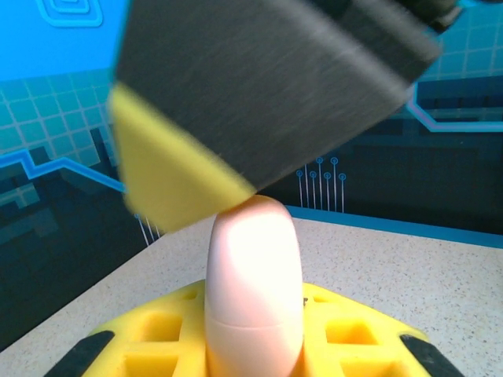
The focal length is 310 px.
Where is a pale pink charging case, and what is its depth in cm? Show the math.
Position in the image: (253, 275)
Endpoints: (206, 286), (302, 286)
Apparent span = 302 − 206 = 96 px
Physical span ≈ 2.1 cm
Depth = focal length × physical span / apparent span = 310 × 2.1 / 96 = 6.8 cm
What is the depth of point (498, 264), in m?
0.512
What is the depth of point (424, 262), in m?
0.540
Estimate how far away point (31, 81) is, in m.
0.505
